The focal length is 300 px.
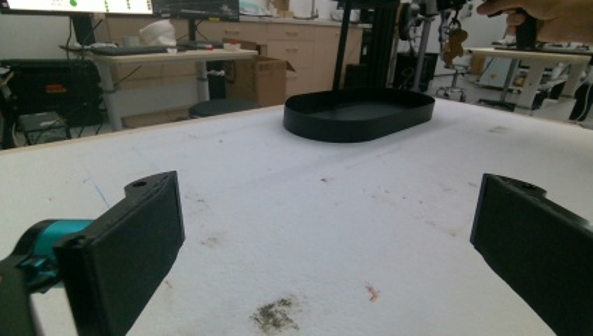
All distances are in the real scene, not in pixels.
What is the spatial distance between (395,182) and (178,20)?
210.3 cm

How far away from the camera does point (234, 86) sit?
254.7 centimetres

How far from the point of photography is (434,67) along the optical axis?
3.743m

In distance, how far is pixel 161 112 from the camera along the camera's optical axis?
1.942m

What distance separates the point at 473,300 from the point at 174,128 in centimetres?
39.0

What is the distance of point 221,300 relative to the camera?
0.160 m

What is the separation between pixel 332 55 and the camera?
3.154m

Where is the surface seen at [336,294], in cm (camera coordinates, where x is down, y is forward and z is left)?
(7.0, 16.7, -2.2)

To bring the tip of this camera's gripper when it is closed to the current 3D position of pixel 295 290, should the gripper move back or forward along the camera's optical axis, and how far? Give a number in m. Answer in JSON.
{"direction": "forward", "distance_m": 0.055}

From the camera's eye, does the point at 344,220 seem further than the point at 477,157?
No

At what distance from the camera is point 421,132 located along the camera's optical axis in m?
0.448

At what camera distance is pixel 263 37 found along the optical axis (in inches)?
101.57

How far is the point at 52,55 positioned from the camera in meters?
2.408

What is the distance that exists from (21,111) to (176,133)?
248.9 centimetres

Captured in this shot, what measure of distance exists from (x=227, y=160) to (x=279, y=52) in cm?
262.4

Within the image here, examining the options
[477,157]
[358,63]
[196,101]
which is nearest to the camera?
[477,157]

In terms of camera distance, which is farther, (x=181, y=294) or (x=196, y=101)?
(x=196, y=101)

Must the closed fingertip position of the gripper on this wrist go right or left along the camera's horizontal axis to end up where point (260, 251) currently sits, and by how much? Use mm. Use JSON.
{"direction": "left", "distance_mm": 33}

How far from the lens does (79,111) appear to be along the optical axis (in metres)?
2.219

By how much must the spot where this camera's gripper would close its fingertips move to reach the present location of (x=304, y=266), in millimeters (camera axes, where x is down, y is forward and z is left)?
(53, 72, 5)

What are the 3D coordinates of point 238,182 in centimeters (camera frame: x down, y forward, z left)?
(1.4, 28.2, 5.4)

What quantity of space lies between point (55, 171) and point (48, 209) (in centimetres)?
7.6

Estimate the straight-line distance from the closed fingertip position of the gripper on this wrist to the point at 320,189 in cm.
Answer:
16.3

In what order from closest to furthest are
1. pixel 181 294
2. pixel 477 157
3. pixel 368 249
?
pixel 181 294 < pixel 368 249 < pixel 477 157

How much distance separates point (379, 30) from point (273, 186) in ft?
8.180

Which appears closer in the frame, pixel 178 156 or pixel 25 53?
pixel 178 156

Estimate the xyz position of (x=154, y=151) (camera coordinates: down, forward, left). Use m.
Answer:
(-0.018, 0.342, 0.160)
